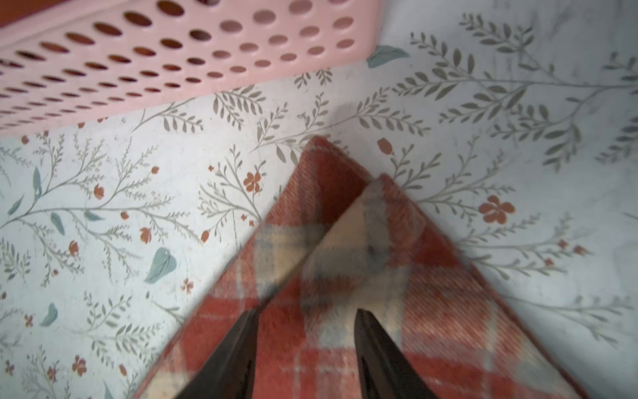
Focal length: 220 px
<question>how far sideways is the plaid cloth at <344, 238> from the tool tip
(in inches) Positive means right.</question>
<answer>+0.7</answer>
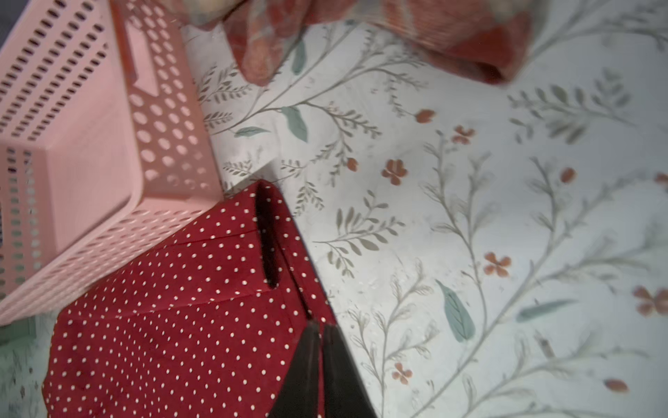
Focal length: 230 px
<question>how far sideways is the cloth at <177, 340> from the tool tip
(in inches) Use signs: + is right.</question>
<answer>-6.2</answer>
